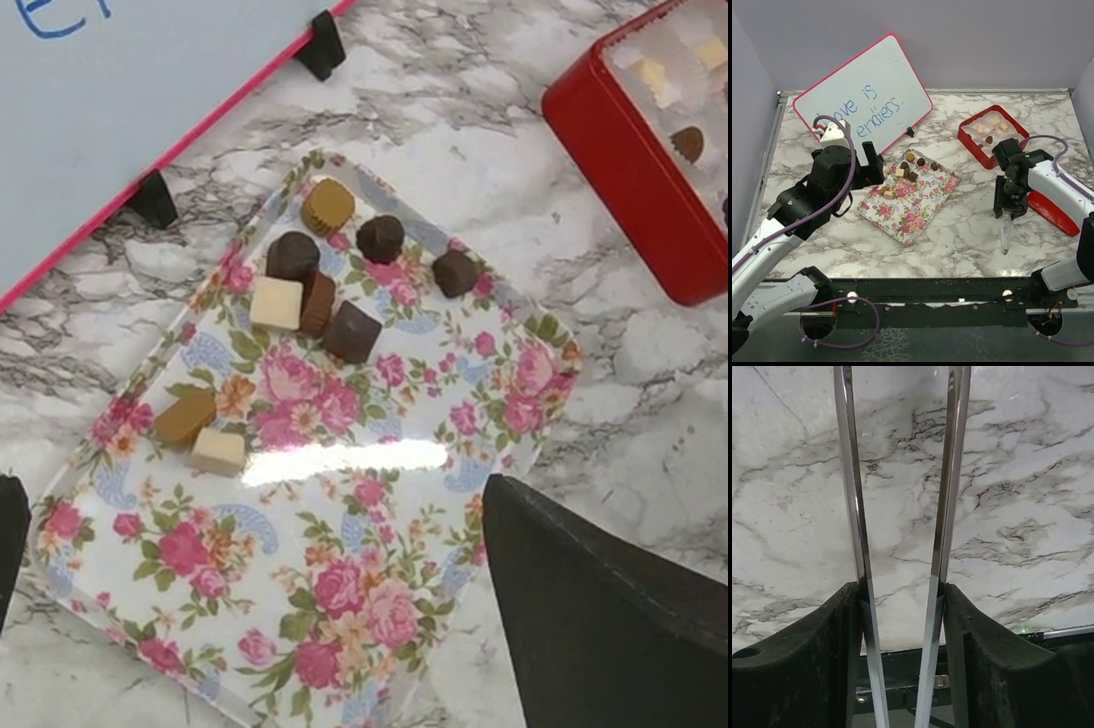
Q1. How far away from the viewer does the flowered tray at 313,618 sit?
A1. 39.9 cm

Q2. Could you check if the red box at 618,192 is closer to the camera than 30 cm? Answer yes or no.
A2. no

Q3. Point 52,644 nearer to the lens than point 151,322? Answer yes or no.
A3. yes

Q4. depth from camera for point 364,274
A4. 46.2 cm

